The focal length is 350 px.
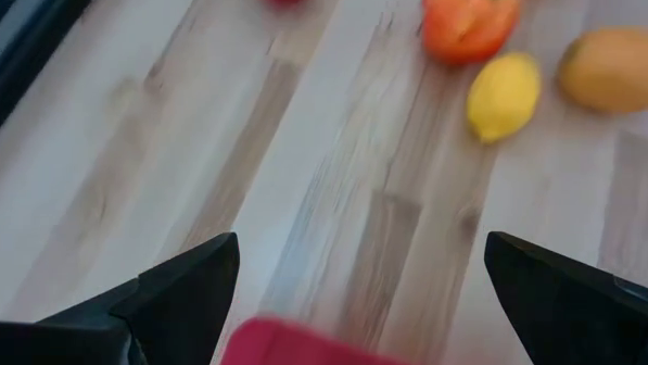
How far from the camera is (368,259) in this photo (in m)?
0.260

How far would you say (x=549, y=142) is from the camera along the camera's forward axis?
28.2 centimetres

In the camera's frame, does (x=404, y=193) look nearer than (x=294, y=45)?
Yes

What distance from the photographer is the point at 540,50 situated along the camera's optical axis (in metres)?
0.310

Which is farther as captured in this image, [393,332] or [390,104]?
[390,104]

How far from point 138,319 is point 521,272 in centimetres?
8.7

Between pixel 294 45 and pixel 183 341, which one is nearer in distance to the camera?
pixel 183 341

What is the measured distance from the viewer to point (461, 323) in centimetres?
24.3

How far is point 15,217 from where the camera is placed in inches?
11.15

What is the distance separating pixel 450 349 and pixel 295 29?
0.967 feet

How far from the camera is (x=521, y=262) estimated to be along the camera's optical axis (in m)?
0.087

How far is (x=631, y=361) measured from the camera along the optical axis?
59 millimetres

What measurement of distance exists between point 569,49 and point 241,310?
32.2 cm

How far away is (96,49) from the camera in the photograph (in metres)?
0.332

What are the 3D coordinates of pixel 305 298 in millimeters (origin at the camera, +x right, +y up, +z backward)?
(-13, -84, -254)

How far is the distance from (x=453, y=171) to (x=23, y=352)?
276mm

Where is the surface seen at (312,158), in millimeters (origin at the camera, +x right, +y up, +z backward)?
(-10, 20, -288)

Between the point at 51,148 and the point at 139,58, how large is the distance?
0.109m

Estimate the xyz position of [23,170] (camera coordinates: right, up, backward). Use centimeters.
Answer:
(-25.2, 1.0, -29.6)

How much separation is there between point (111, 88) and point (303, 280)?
24.2 centimetres

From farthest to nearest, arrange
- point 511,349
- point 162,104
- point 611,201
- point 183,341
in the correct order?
point 162,104
point 611,201
point 511,349
point 183,341

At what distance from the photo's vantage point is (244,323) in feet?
0.821

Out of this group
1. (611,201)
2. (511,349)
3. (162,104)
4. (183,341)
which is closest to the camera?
(183,341)
